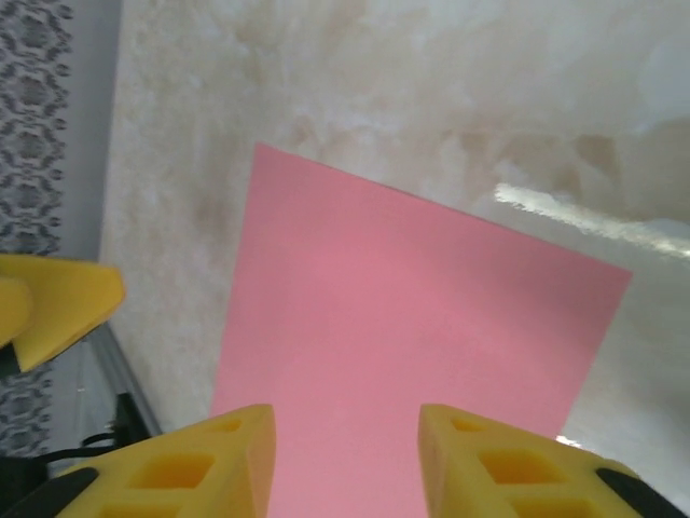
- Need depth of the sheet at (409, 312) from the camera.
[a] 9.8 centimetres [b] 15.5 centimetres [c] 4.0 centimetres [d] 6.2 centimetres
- b
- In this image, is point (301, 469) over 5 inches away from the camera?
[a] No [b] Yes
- b
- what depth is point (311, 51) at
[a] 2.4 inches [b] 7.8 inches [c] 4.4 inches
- b
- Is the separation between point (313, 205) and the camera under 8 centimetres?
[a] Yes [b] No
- b
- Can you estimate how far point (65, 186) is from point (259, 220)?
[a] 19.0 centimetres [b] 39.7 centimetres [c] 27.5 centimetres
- b
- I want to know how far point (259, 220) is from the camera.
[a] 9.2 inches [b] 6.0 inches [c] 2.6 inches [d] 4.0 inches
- a
